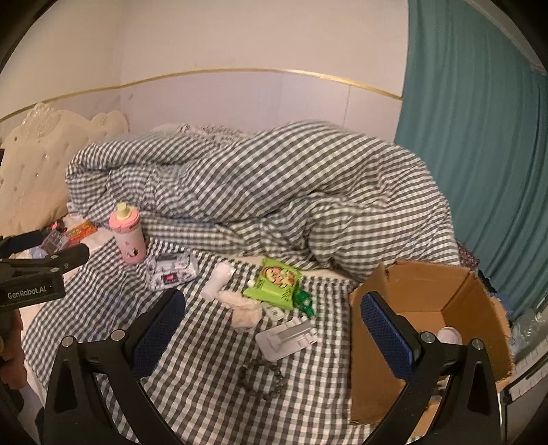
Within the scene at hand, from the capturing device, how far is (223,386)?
0.265 m

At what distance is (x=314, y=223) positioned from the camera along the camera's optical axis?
457 millimetres

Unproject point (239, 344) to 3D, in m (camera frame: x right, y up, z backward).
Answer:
(-0.063, -0.209, -0.341)

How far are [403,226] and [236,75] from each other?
122.7 cm

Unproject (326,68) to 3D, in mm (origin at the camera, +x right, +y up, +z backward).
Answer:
(302, 921, -924)

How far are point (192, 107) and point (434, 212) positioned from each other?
143.0 cm

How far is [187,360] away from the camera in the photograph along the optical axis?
0.293 m

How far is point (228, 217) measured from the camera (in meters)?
0.492

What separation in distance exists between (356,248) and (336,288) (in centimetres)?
10.2

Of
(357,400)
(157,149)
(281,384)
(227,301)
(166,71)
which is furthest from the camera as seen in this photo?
(166,71)

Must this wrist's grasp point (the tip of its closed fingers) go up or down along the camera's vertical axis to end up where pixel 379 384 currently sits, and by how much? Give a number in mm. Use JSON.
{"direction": "down", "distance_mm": 165}

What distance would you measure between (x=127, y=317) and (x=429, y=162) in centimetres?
169.2

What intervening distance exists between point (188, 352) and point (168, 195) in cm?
36.7

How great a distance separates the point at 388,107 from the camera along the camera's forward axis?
962 millimetres

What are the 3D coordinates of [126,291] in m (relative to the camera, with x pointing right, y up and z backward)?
(-0.329, -0.138, -0.372)

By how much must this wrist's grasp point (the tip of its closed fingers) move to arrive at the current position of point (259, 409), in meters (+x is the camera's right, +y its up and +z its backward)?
(-0.024, -0.244, -0.110)

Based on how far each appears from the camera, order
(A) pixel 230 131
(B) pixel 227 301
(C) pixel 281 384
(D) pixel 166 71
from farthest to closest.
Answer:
(D) pixel 166 71, (A) pixel 230 131, (B) pixel 227 301, (C) pixel 281 384

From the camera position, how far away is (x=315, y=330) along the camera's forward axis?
35.7 centimetres

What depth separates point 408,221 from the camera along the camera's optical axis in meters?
0.414

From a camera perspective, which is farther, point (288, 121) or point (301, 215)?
point (288, 121)

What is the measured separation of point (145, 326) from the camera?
0.233ft

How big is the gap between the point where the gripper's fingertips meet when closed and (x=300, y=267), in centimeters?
39.2

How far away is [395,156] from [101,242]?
2.937 ft

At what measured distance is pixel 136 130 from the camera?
1.305 meters

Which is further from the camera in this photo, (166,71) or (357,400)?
(166,71)

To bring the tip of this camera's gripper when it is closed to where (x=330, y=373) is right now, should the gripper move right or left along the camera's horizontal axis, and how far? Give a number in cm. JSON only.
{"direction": "right", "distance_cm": 9.8}

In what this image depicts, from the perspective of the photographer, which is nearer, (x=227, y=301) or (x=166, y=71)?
(x=227, y=301)
